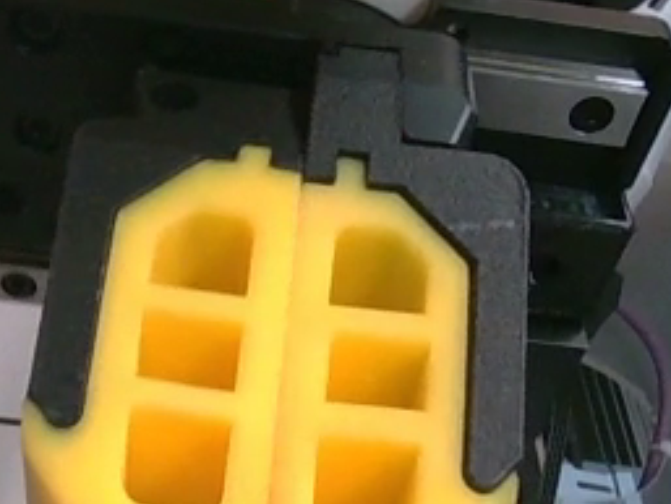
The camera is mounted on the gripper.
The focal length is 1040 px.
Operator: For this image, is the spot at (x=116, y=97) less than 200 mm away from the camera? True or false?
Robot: True
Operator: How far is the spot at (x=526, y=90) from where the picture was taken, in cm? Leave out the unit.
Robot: 14.6
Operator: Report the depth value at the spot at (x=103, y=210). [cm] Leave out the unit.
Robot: 11.3
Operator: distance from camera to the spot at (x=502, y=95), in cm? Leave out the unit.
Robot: 14.7
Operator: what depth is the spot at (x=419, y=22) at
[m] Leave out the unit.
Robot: 0.149
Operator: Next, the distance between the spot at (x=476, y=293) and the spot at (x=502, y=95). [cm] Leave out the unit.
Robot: 4.1
